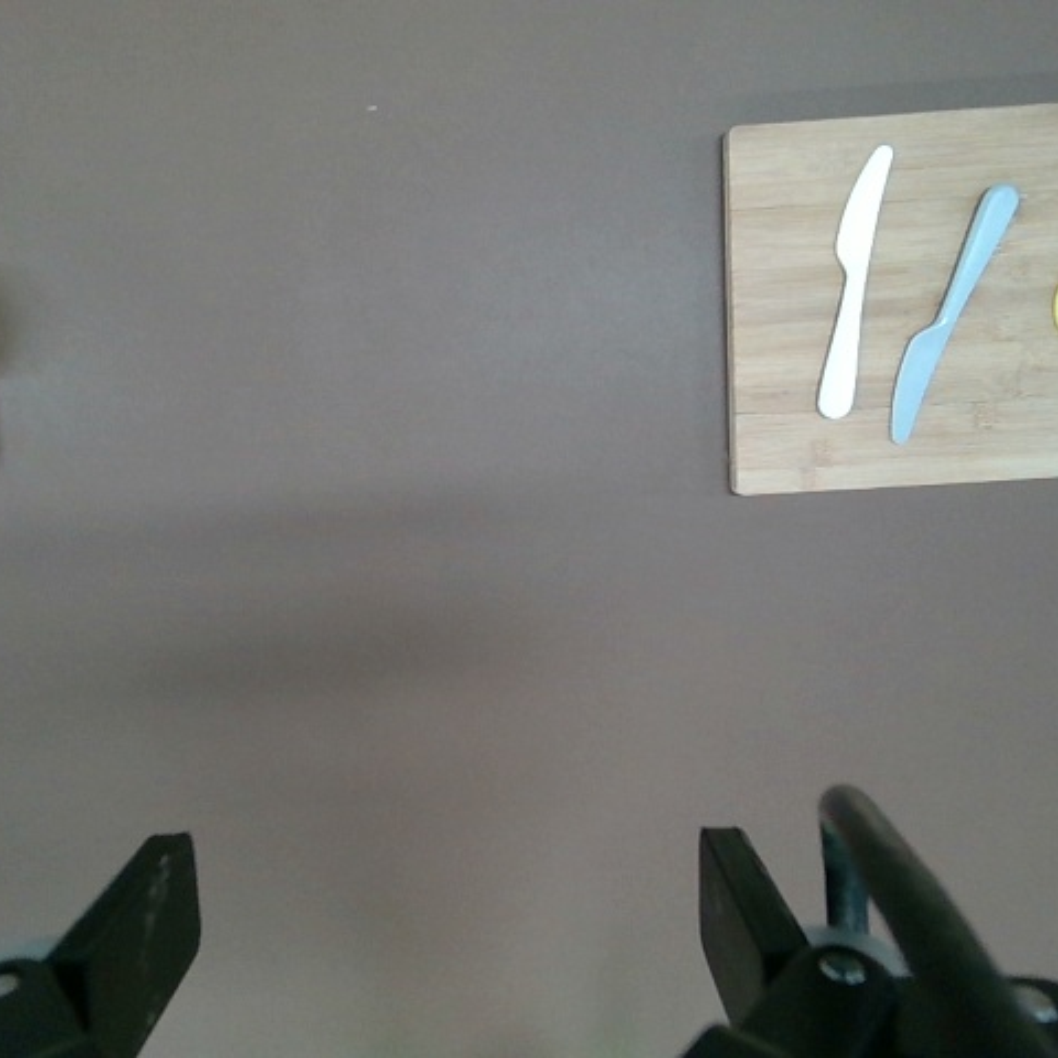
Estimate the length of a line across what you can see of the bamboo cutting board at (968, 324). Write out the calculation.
Actual size: about 24.2 cm
Edge pixels: (956, 110), (978, 480)
Size in pixels = sqrt((978 - 956)^2 + (480 - 110)^2) = 371 px
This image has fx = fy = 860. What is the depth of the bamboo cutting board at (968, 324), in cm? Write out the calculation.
Distance = focal length * actual size / size in pixels = 860 * 24.2 / 371 = 56.1 cm
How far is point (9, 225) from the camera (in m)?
0.57
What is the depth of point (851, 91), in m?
0.55
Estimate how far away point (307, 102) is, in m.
0.56
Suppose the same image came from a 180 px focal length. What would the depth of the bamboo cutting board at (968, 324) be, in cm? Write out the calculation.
Distance = focal length * actual size / size in pixels = 180 * 24.2 / 371 = 11.7 cm
